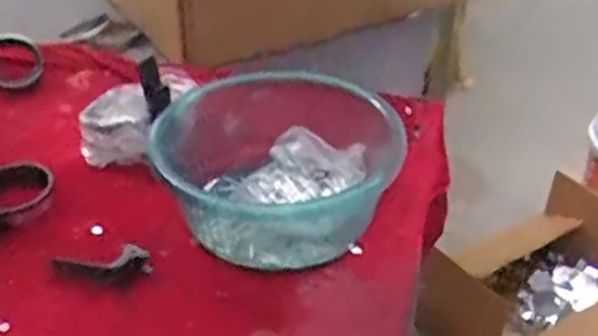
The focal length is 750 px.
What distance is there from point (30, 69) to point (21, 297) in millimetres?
318

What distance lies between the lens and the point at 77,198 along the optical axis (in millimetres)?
681

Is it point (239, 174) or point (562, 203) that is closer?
point (239, 174)

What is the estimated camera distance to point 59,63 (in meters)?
0.833

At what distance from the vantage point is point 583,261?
47.70 inches

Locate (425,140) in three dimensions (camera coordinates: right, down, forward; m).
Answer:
(0.123, -0.027, 0.734)

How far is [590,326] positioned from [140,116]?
33.66 inches

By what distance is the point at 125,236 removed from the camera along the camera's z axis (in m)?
0.638

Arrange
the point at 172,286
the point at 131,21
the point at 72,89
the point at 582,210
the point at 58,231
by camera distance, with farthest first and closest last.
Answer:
the point at 582,210, the point at 131,21, the point at 72,89, the point at 58,231, the point at 172,286

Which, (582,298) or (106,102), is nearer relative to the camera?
(106,102)

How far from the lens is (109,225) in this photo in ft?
2.137

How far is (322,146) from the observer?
2.192 ft

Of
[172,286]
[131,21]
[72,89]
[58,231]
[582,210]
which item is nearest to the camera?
[172,286]

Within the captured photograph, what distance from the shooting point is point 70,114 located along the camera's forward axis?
0.790 metres

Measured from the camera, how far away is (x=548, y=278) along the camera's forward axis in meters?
1.215

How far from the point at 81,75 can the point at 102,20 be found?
124mm

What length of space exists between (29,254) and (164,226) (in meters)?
0.115

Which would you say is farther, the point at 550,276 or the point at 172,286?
the point at 550,276

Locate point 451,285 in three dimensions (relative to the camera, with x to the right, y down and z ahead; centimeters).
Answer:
(22.9, 17.6, 113.5)

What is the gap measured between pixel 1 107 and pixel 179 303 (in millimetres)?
355

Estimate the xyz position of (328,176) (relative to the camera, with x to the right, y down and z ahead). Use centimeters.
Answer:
(2.6, 0.8, 65.7)

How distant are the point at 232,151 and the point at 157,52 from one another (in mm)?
253

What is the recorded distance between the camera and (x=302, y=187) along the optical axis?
64.6cm
